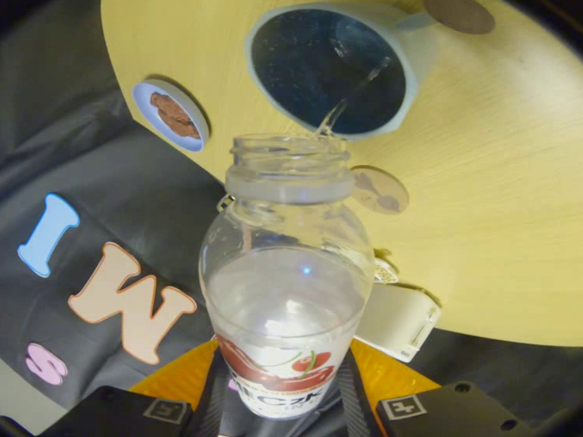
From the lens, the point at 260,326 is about 0.08 m away.
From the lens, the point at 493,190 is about 0.19 m away.
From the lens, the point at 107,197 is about 0.61 m away.
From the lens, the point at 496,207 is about 0.21 m away.
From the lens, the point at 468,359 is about 0.55 m away.
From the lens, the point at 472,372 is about 0.49 m away.
